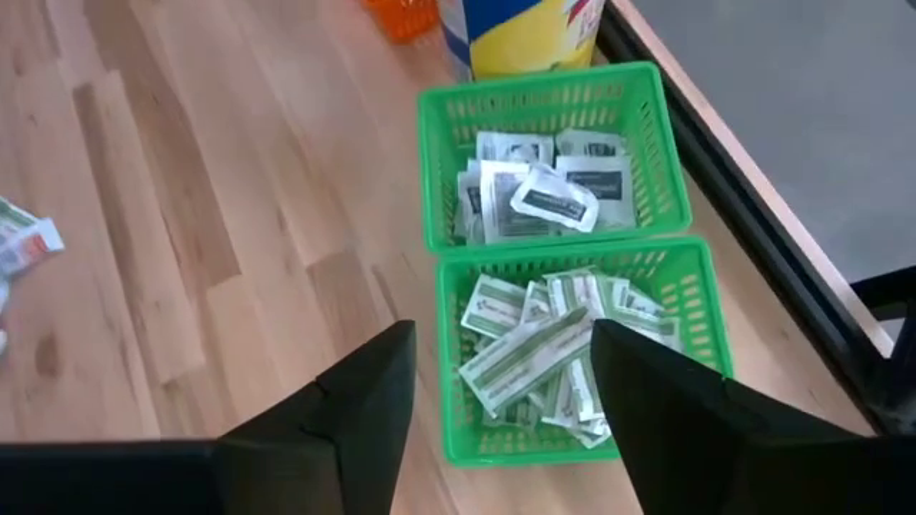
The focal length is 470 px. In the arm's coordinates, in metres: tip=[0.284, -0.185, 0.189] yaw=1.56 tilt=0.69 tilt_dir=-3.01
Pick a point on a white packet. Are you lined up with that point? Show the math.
White packet: pixel (551, 199)
Spot straight below the gripper: (518, 378)
Error right in the picture ~ 0.024 m
Error up in the picture ~ 0.106 m
Picture right, in the arm's axes = (cos(yaw), sin(yaw)) = (cos(1.56), sin(1.56)) = (0.011, 1.000)
Picture up, in the arm's axes = (-sin(yaw), cos(yaw)) = (-1.000, 0.011)
Move = error right * picture right + error up * picture up = 0.024 * (0.011, 1.000) + 0.106 * (-1.000, 0.011) = (-0.106, 0.025) m
New position = tip + move = (0.284, -0.185) + (-0.106, 0.025) = (0.178, -0.160) m
Length of the move = sqrt((-0.106)**2 + 0.025**2) = 0.109 m
Lined up (within 0.02 m)? 0.109 >= 0.02, so no
